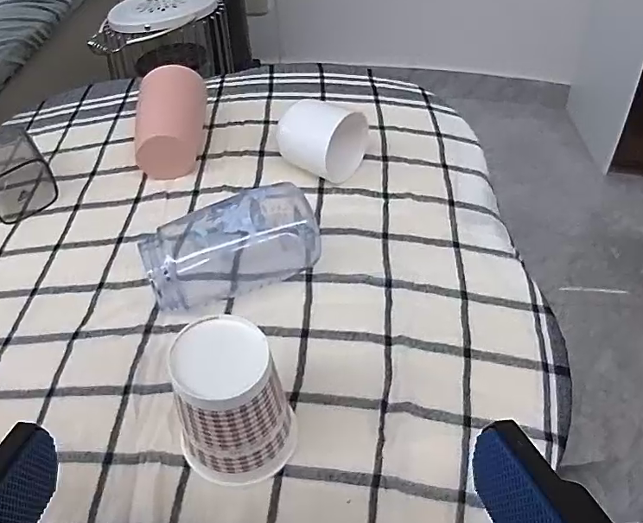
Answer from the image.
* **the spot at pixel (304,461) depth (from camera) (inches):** 12.5
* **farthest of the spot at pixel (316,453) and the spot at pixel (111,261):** spot at pixel (111,261)
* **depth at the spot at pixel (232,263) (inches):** 14.5
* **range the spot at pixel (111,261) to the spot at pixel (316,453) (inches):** 9.6
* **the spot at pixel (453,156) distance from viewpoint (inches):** 21.0
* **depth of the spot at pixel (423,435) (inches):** 13.0
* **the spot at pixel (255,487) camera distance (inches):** 12.0
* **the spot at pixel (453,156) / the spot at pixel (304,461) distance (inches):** 13.7
